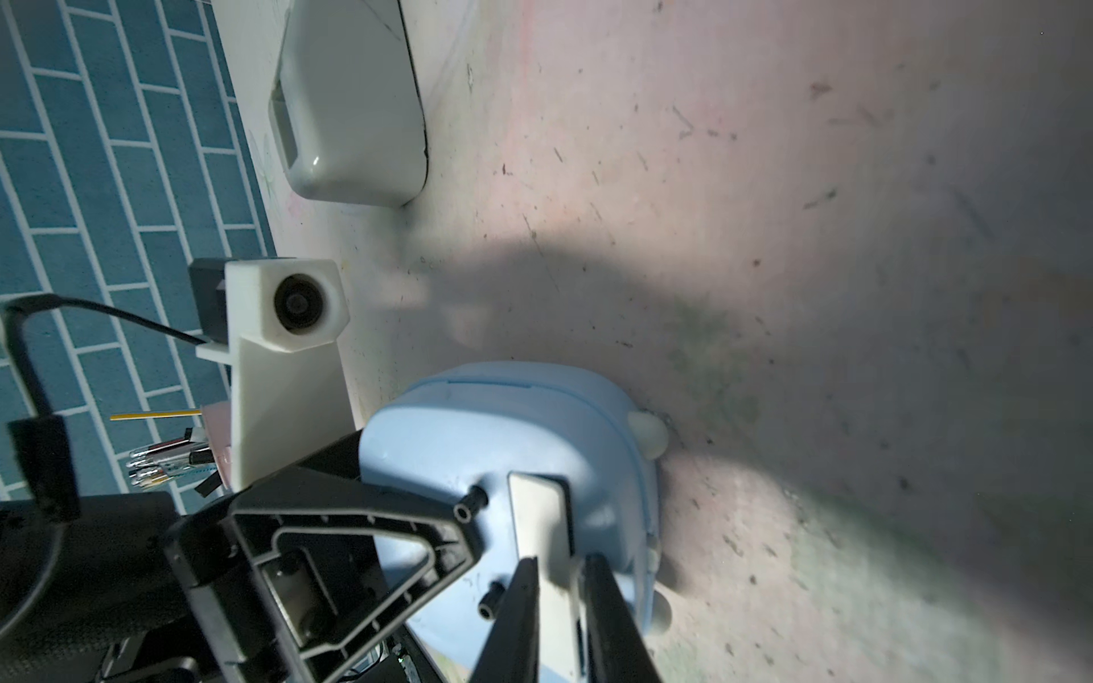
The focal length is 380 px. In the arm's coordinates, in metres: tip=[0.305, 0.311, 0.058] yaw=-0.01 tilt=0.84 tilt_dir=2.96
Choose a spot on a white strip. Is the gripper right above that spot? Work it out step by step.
White strip: pixel (541, 521)
Spot straight below the gripper: (565, 565)
Error right in the picture ≈ -0.007 m
Error up in the picture ≈ 0.008 m
Picture right, in the arm's axes = (cos(yaw), sin(yaw)) = (cos(-0.01), sin(-0.01)) = (1.000, -0.010)
Picture up, in the arm's axes = (-sin(yaw), cos(yaw)) = (0.010, 1.000)
Move = error right × picture right + error up × picture up = -0.007 × (1.000, -0.010) + 0.008 × (0.010, 1.000) = (-0.007, 0.008) m
New position = tip + move = (0.305, 0.311) + (-0.007, 0.008) = (0.298, 0.319) m
Length of the move = √((-0.007)² + 0.008²) = 0.011 m
Lined up (within 0.02 m)? 0.011 < 0.02, so yes
